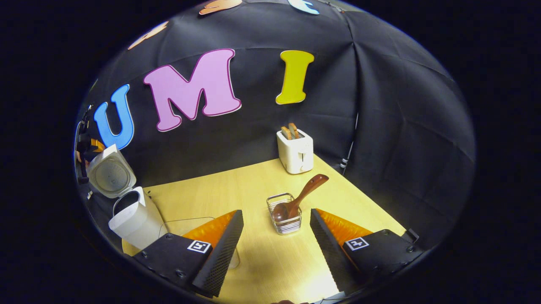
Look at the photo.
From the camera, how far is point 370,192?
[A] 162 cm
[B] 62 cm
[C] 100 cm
B
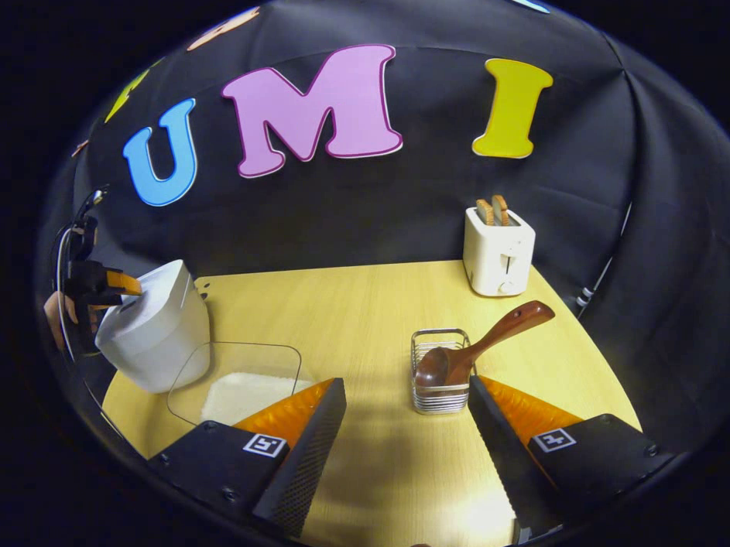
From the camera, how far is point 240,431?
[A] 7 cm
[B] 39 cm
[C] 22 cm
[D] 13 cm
A
